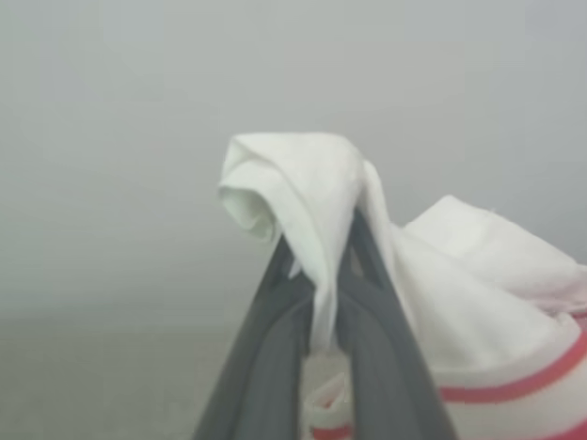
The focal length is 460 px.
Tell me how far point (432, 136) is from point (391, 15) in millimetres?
143

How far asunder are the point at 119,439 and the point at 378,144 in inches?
14.31

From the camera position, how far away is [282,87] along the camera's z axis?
0.48m

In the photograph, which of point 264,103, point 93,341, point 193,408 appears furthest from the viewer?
point 264,103

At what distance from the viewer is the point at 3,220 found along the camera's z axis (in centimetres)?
56.8

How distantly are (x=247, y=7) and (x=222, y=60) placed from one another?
2.31 inches

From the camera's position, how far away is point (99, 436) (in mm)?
333

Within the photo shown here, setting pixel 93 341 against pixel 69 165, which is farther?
pixel 69 165

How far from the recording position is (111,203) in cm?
55.4

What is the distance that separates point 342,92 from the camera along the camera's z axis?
0.48 meters

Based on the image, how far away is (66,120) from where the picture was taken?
504 millimetres

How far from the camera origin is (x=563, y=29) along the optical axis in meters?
0.45

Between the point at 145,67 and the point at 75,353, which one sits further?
the point at 145,67

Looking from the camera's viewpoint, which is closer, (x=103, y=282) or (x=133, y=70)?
(x=133, y=70)

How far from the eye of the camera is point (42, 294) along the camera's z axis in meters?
0.62

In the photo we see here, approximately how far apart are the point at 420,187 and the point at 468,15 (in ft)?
0.66

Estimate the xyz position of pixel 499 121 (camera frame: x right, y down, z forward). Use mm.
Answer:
(236, -113, 500)

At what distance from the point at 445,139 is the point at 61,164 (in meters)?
0.43

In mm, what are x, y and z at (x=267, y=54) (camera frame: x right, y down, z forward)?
(-27, -171, 464)

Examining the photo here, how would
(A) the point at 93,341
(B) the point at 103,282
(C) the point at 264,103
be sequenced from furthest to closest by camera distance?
(B) the point at 103,282, (C) the point at 264,103, (A) the point at 93,341

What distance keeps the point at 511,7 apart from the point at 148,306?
560 millimetres

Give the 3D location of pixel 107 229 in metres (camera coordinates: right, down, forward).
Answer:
(-0.219, 0.010, 0.572)

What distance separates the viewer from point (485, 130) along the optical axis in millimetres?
506
